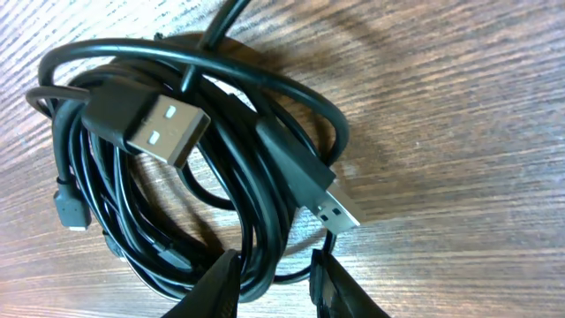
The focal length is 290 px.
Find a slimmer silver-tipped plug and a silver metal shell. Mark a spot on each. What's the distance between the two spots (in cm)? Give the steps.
Slimmer silver-tipped plug: pixel (334, 210), depth ≈ 7.8 cm
Silver metal shell: pixel (163, 132), depth ≈ 6.5 cm
Gap across the image ≈ 4.6 cm
Depth gap = 7.8 − 6.5 = 1.3 cm
Total distance = √(gap across the image² + depth gap²) = √(4.6² + 1.3²) = 4.8 cm
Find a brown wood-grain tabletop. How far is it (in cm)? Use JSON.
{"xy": [459, 132], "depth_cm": 7.6}
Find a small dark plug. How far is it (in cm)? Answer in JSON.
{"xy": [71, 212], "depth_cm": 13.0}
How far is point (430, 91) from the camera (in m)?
0.073
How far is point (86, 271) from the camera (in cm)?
19.1
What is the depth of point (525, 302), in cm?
9.3
